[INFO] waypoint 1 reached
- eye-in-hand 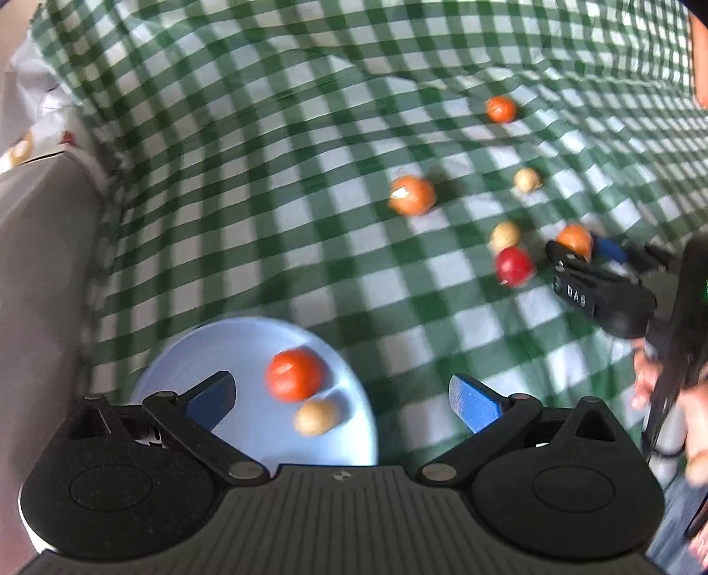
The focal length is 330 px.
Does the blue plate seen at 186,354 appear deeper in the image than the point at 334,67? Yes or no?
No.

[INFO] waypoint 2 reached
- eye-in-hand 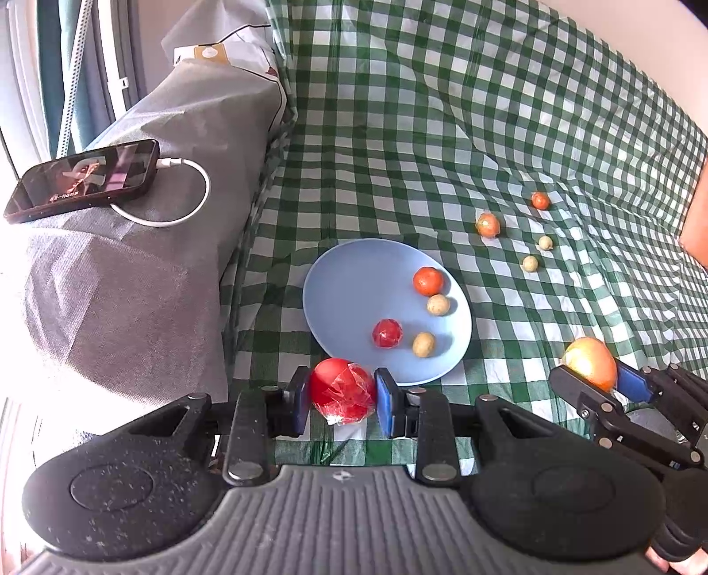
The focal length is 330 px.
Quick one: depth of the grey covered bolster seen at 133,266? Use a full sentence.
Measured from the camera, the grey covered bolster seen at 133,266 is 0.199m away.

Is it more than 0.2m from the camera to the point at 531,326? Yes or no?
Yes.

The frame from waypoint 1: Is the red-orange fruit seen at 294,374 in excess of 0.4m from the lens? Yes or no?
No.

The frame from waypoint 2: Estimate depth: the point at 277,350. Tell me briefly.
The scene depth at the point at 277,350 is 0.328m.

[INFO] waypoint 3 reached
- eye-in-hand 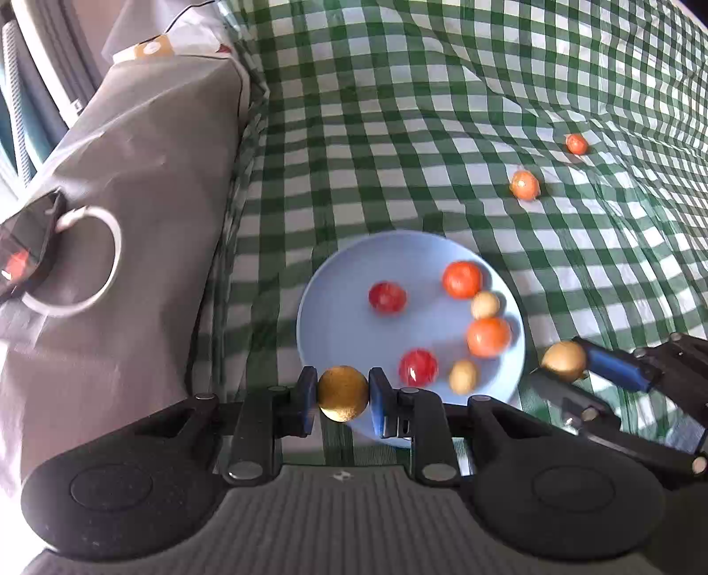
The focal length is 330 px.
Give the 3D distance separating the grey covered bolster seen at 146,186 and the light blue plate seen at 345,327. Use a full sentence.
The grey covered bolster seen at 146,186 and the light blue plate seen at 345,327 are 0.204m apart.

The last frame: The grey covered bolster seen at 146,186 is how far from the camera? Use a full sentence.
The grey covered bolster seen at 146,186 is at a depth of 0.213m.

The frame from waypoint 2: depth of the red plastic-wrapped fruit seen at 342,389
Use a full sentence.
The range from the camera to the red plastic-wrapped fruit seen at 342,389 is 0.128m.

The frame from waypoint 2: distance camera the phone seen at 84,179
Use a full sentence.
The range from the camera to the phone seen at 84,179 is 0.199m.

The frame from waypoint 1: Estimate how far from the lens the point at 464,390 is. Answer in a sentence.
The distance between the camera and the point at 464,390 comes out to 0.121m.

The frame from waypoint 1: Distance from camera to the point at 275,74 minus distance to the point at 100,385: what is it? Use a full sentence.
With the point at 100,385 set to zero depth, the point at 275,74 sits at 0.107m.

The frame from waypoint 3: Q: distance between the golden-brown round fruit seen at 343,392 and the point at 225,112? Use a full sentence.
The estimated distance from the point at 225,112 to the golden-brown round fruit seen at 343,392 is 0.364m.

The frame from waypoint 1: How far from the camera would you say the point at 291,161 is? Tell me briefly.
Measured from the camera, the point at 291,161 is 0.359m away.

